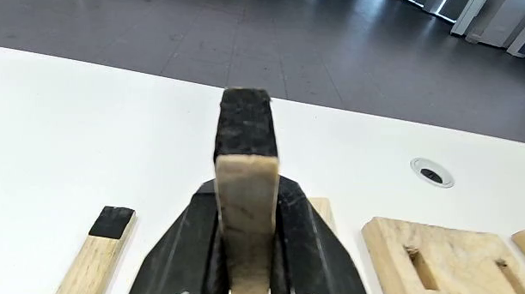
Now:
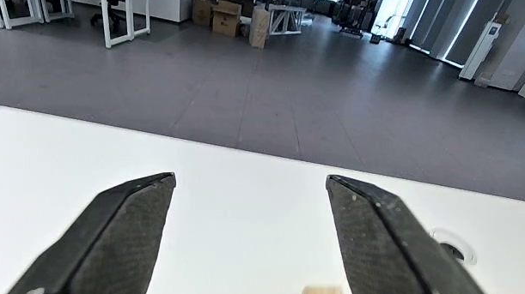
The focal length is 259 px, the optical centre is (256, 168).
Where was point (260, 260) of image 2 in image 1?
hidden
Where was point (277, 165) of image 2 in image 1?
hidden
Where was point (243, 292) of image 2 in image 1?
hidden
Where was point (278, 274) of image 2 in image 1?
hidden
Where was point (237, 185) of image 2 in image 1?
hidden
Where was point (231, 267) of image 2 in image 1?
hidden
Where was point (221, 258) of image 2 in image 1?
hidden
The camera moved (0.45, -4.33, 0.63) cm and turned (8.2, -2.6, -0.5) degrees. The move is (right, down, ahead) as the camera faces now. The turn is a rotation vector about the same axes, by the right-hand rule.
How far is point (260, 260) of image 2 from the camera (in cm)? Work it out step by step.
Match in image 1: hidden, so can't triangulate
Depth by eye ≈ 27.0 cm
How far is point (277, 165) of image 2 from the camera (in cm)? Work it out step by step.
Match in image 1: hidden, so can't triangulate
Depth by eye ≈ 41.9 cm
